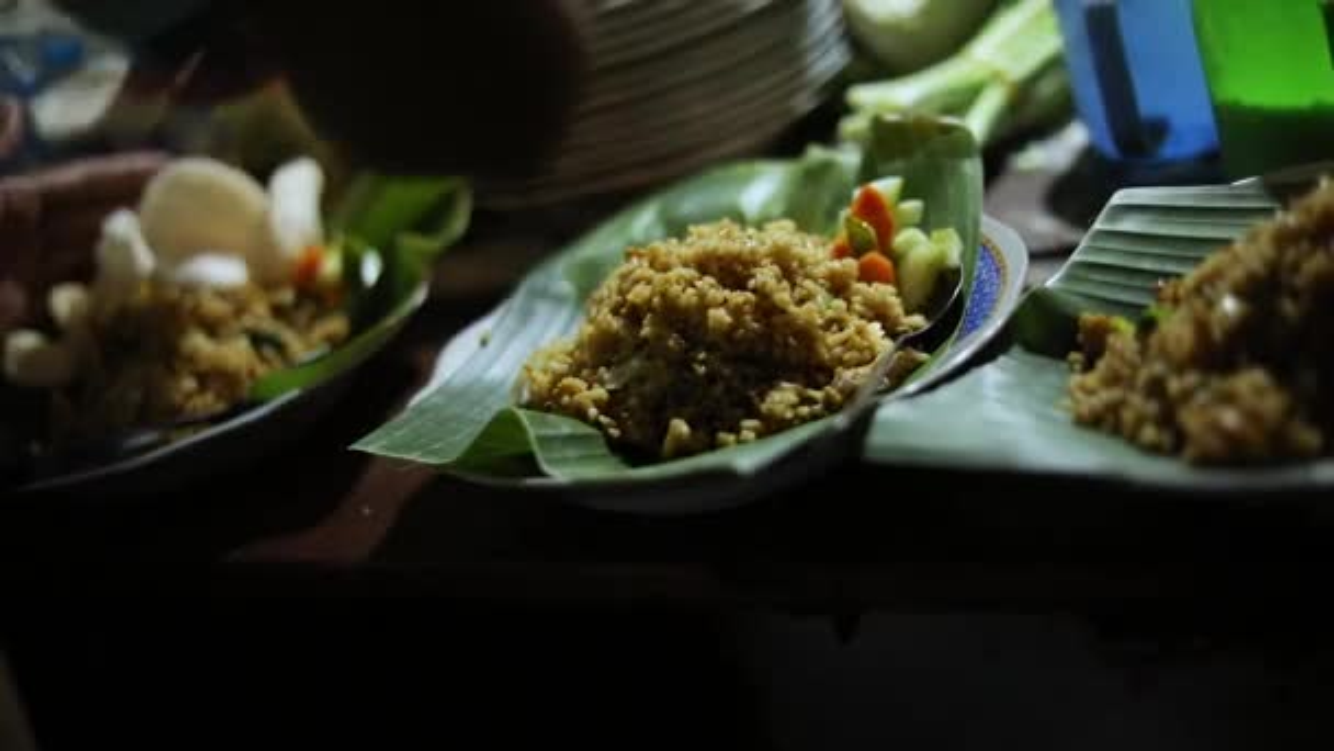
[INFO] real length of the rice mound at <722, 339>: 15 centimetres.
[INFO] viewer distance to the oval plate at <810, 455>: 66 centimetres.
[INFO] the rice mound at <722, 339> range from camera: 70 centimetres.
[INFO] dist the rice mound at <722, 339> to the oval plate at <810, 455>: 7 centimetres.
